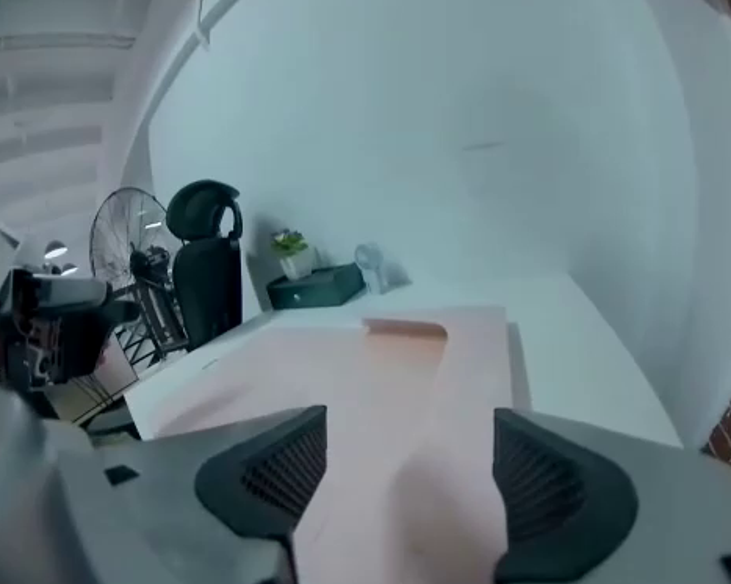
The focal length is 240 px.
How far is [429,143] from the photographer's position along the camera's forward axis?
0.46 meters

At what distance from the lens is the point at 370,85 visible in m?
0.48

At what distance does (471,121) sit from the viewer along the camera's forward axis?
0.40 metres

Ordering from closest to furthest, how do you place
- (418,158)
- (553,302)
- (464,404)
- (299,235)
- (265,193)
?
(464,404) < (553,302) < (418,158) < (299,235) < (265,193)

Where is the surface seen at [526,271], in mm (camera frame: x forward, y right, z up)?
(443, 353, 45)

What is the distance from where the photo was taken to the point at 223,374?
0.38 metres

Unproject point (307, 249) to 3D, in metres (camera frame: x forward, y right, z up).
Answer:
(0.672, -0.167, 0.119)

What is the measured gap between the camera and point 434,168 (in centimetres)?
47.8

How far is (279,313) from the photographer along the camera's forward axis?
0.64 metres

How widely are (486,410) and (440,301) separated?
0.31 m

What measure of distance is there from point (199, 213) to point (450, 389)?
28.63 inches

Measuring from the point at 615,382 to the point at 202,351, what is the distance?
726mm

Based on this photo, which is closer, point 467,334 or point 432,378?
point 432,378

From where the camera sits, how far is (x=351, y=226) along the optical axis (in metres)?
0.65

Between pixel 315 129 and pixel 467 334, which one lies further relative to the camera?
pixel 315 129

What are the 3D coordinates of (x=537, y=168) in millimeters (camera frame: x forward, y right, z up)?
(361, 338, 254)

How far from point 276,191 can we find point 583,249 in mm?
882

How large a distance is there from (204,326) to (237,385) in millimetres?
315

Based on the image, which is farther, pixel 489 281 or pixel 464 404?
pixel 489 281

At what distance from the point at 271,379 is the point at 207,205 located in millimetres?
544

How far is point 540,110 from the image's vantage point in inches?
12.38

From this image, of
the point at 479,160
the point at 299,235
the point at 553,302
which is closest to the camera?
the point at 553,302

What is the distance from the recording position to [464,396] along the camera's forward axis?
19.0 cm
